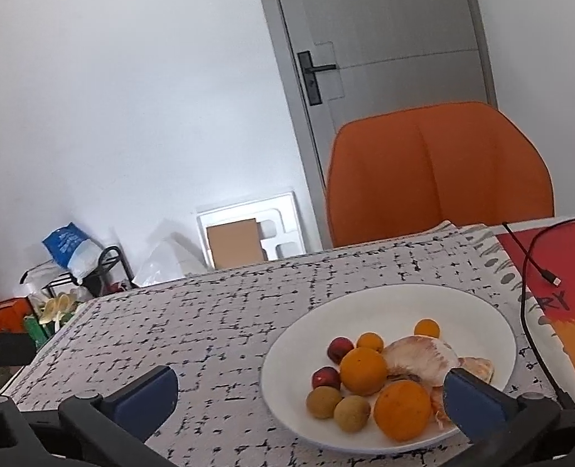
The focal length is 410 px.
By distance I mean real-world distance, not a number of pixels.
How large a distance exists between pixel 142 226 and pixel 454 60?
1640 mm

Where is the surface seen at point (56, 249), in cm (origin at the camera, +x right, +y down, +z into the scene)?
(-114.3, 5.8, 183.3)

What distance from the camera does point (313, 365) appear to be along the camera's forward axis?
0.356 metres

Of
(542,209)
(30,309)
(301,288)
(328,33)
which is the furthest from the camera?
(30,309)

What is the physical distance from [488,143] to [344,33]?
103.7 centimetres

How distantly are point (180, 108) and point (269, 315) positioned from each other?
152.1 centimetres

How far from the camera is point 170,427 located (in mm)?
339

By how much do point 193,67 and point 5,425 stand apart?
6.038 ft

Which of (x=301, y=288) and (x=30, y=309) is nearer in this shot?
(x=301, y=288)

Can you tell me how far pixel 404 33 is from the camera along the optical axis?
1.546 metres

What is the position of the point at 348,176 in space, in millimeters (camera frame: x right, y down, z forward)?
(116, -110, 791)

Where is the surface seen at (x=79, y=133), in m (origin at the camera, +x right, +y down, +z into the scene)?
(-1.032, -0.515, 1.853)

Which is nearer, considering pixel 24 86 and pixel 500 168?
pixel 500 168

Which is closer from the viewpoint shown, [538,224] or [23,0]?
[538,224]

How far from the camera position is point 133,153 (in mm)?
1868

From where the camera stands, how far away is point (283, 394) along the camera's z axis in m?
0.310

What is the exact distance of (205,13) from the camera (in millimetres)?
1606

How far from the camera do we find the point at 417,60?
5.180ft

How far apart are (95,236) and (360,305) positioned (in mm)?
1973

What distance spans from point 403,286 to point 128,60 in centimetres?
178.1

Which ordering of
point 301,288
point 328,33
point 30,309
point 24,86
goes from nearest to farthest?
point 301,288 → point 328,33 → point 24,86 → point 30,309

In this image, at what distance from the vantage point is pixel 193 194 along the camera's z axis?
1.907m

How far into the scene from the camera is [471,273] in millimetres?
449
